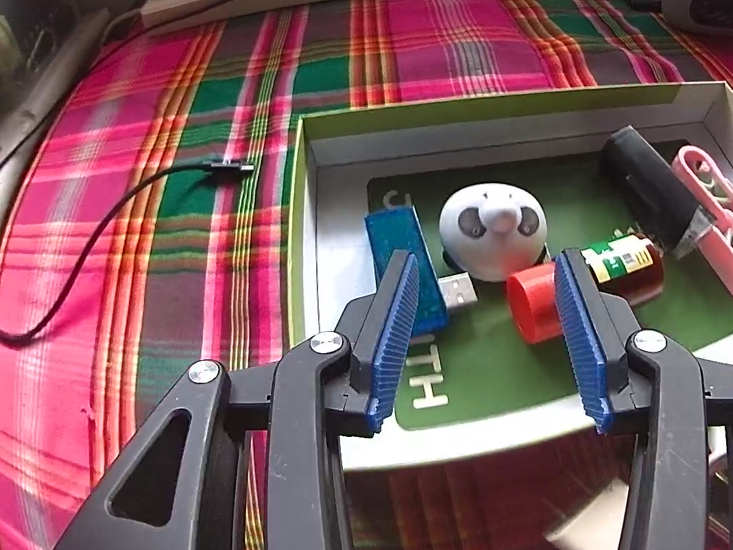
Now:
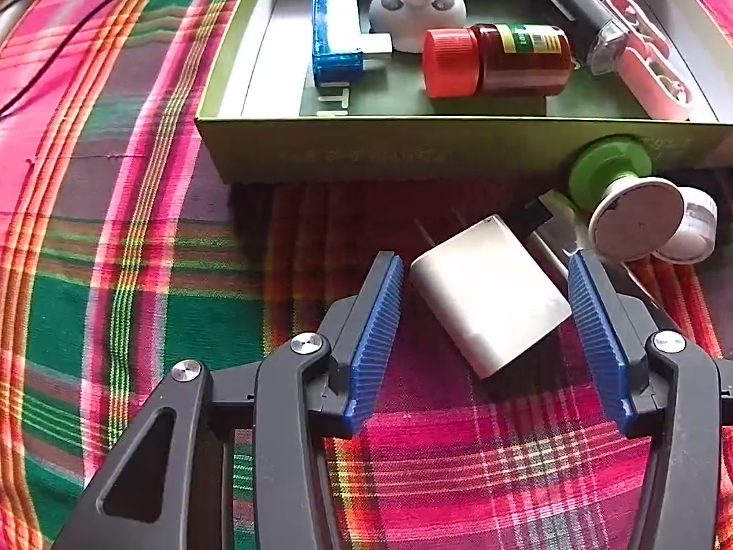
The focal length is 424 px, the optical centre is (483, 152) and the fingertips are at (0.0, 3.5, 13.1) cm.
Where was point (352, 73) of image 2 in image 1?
[436, 326]
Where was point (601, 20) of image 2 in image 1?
[687, 211]
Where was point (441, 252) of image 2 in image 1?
[574, 529]
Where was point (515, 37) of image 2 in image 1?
[606, 264]
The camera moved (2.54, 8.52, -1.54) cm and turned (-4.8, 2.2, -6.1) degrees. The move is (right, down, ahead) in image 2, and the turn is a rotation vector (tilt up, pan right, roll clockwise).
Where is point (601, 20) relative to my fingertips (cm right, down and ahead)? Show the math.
In image 1: (687, 211)
Lens distortion: too large to triangulate
Depth ≈ 19.4 cm
Right of the camera ≈ 5.8 cm
Down from the camera ≈ -6.4 cm
From the fingertips = (right, down, depth) - fingertips = (5.8, -6.4, 19.4) - (0.0, 3.5, 13.1) = (5.8, -9.9, 6.3) cm
Would closing now pinch that exact spot? no
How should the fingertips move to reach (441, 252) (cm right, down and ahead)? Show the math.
In image 1: (574, 529)
Lens distortion: too large to triangulate
Depth ≈ 12.0 cm
Right of the camera = (x - centre x) · depth / focal length = (441 - 483) · 12.0 / 424 = -1.2 cm
Down from the camera = (y - centre y) · depth / focal length = (252 - 152) · 12.0 / 424 = 2.8 cm
From the fingertips = (right, down, depth) - fingertips = (-1.2, 2.8, 12.0) - (0.0, 3.5, 13.1) = (-1.2, -0.7, -1.1) cm
Would closing now pinch that exact spot? yes
